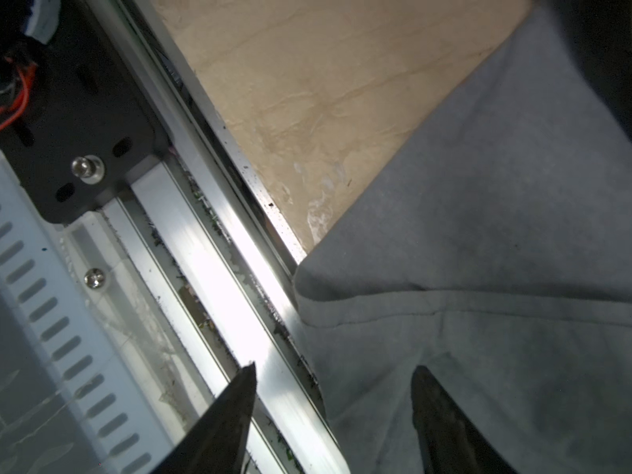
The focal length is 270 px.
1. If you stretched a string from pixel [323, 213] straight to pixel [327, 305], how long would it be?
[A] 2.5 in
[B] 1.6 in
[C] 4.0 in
[B]
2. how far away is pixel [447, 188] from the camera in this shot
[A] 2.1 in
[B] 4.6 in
[B]
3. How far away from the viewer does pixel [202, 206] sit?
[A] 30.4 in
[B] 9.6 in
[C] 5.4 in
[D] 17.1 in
[C]
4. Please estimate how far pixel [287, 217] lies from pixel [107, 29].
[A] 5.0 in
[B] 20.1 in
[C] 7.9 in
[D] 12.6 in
[A]
